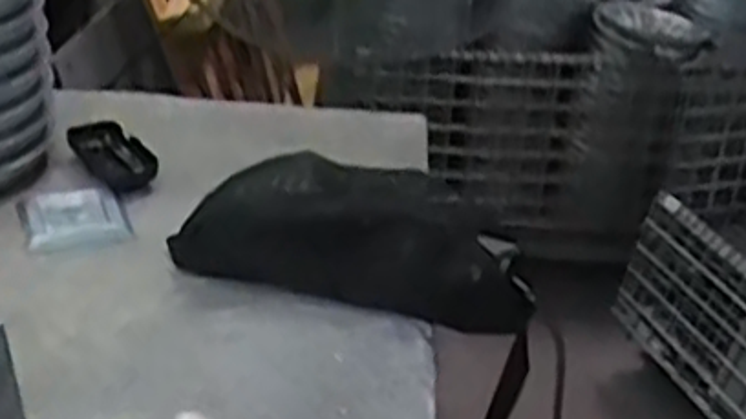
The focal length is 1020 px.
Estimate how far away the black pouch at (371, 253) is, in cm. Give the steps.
Opposite edges: (172, 235), (533, 311)
Real span ≈ 30.0 cm
Span in pixels = √((533 - 172)² + (311 - 235)²) = 369 px
Distance from the camera = focal length · real span / span in pixels = 1020 · 30.0 / 369 = 82.9 cm
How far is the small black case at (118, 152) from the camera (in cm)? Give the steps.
Opposite edges: (79, 125), (146, 186)
Real span ≈ 8.8 cm
Span in pixels = √((146 - 79)² + (186 - 125)²) = 91 px
Distance from the camera = focal length · real span / span in pixels = 1020 · 8.8 / 91 = 98.6 cm
